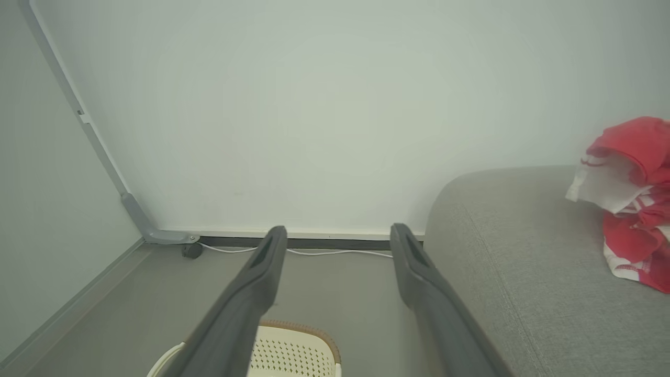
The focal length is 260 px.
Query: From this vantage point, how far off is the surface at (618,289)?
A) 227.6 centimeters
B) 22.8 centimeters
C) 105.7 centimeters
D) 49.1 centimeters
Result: B
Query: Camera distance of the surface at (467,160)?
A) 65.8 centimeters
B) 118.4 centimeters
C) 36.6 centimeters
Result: A
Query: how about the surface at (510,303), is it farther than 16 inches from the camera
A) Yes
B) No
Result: B
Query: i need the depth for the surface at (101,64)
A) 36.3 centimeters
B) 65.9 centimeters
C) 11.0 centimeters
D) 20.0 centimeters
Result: B
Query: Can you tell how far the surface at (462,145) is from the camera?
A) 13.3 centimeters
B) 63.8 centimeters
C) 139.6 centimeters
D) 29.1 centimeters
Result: B
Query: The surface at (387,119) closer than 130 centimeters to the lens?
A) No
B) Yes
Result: B
